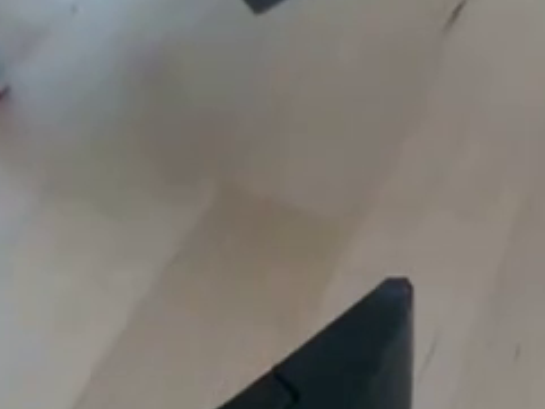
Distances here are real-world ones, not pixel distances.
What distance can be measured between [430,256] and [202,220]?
7.3 centimetres

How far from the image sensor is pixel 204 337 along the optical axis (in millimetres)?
217

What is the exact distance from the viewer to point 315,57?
296 mm

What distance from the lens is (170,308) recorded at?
224 mm

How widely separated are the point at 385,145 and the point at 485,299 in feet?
0.23

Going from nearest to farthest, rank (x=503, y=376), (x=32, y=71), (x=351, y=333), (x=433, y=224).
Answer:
1. (x=351, y=333)
2. (x=503, y=376)
3. (x=433, y=224)
4. (x=32, y=71)

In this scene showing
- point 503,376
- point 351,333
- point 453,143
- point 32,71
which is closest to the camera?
point 351,333

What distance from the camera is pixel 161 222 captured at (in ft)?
0.81

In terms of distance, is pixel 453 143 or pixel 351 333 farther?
pixel 453 143

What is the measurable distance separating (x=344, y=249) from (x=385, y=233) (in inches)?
0.57

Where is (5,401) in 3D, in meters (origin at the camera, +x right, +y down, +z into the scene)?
(-0.066, 0.050, 0.209)

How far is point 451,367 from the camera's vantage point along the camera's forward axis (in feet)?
0.67

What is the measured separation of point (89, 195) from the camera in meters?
0.26

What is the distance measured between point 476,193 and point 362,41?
0.294ft

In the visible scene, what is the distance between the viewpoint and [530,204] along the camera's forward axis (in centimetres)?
24.1

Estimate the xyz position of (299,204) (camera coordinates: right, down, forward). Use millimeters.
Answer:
(10, 0, 248)

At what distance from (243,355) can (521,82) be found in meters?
0.15

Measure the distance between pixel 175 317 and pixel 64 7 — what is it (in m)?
0.16

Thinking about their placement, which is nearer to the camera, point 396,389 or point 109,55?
point 396,389

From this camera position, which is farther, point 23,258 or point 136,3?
point 136,3

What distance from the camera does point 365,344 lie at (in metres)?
0.08

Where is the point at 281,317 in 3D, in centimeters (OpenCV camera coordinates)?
(0.3, 3.3, 22.0)

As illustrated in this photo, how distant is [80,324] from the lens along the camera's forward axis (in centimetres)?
22.3
